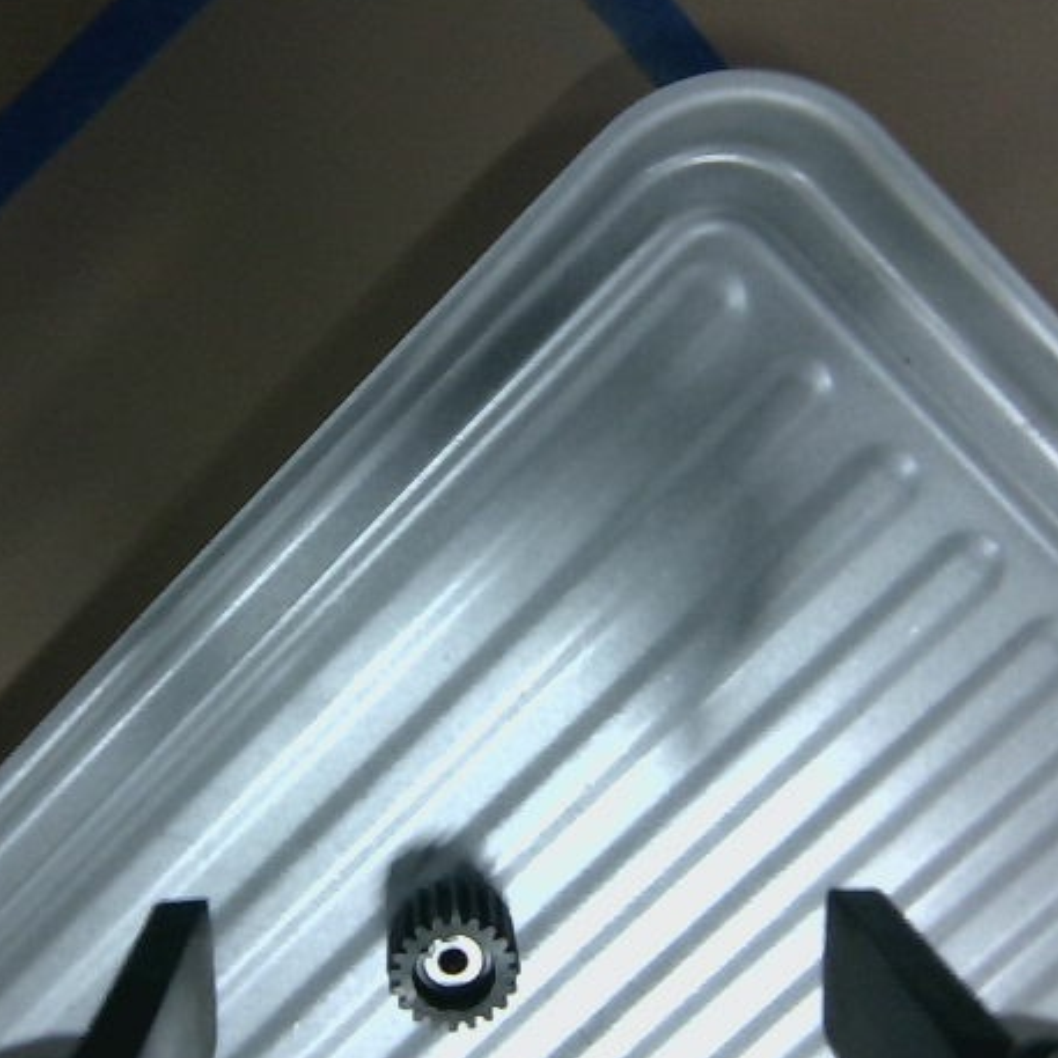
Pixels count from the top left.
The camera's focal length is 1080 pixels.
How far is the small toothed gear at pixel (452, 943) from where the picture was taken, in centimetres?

About 17.5cm.

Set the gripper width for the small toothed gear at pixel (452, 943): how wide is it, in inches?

About 0.8in.

